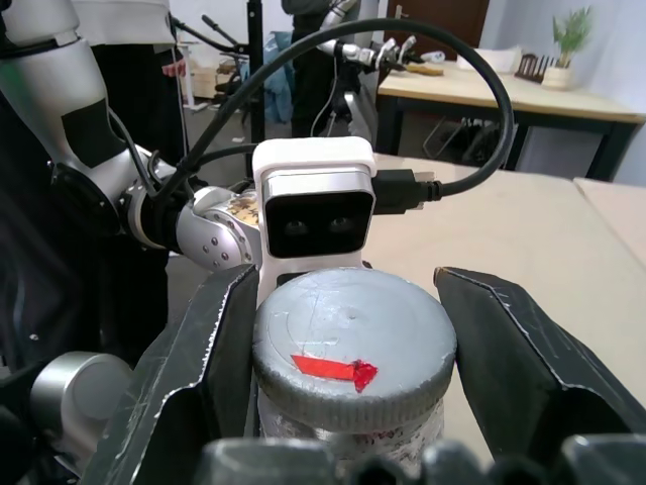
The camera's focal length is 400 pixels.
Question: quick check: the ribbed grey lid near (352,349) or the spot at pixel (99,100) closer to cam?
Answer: The ribbed grey lid near (352,349)

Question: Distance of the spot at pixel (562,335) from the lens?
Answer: 6.6 cm

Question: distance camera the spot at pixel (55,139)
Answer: 27.1 cm

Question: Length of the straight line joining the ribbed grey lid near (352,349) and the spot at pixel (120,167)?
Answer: 27.8 cm

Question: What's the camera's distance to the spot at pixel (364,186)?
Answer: 14.4 cm

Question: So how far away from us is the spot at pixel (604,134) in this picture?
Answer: 107.6 cm

